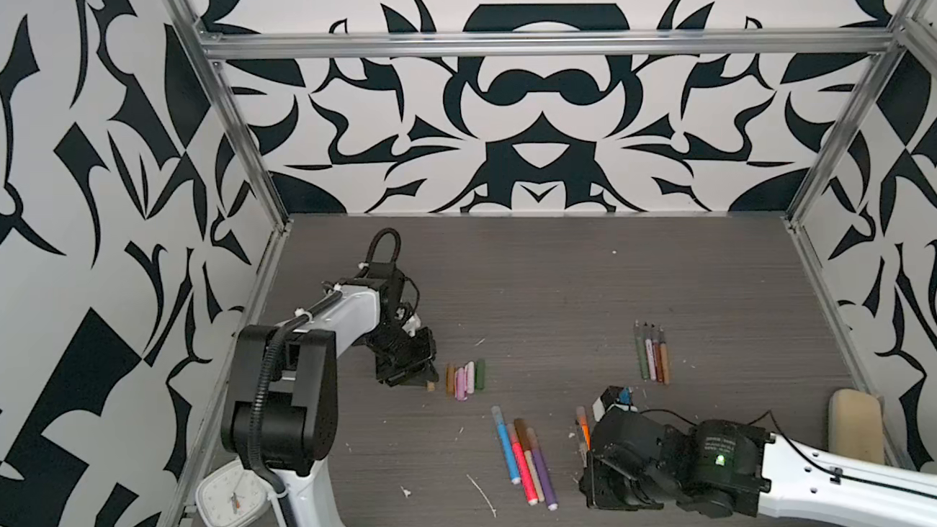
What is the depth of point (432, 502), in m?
0.847
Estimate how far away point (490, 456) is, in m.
0.886
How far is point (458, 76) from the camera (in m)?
1.023
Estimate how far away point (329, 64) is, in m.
0.995
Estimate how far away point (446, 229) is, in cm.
125.3
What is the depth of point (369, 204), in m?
1.258
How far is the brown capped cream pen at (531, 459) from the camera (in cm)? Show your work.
Physical size ≈ 13.4 cm
Edge pixels: (518, 418), (544, 500)
Size in pixels = √((544 − 518)² + (500 − 418)²) = 86 px
Focal length ≈ 550 px
Distance = focal length × physical size ÷ size in pixels = 550 × 13.4 ÷ 86 = 85.7 cm
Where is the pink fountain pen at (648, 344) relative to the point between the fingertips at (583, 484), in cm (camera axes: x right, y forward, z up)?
15.3, 27.0, 15.4
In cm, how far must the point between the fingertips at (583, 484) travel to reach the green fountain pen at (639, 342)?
34.8
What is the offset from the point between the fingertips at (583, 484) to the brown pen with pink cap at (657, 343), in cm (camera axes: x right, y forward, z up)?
17.2, 27.5, 15.5
